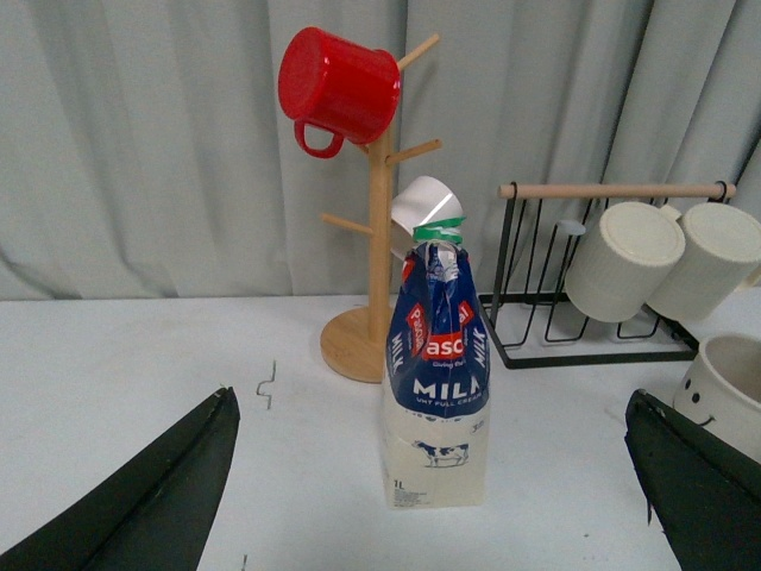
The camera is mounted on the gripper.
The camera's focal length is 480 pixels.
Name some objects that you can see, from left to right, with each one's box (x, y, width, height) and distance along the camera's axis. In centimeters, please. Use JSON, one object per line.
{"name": "red mug", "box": [278, 27, 123, 131], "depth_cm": 33.9}
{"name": "wooden mug tree", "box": [320, 34, 121, 349], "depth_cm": 51.1}
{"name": "blue and white milk carton", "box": [383, 240, 107, 268], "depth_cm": 27.5}
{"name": "white mug", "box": [391, 176, 73, 83], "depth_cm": 46.5}
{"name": "black metal dish rack", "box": [479, 182, 257, 187], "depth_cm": 53.2}
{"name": "white mug", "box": [565, 201, 120, 121], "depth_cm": 41.0}
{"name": "white mug", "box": [647, 202, 114, 119], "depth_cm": 41.1}
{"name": "white mug", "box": [673, 334, 88, 128], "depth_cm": 33.1}

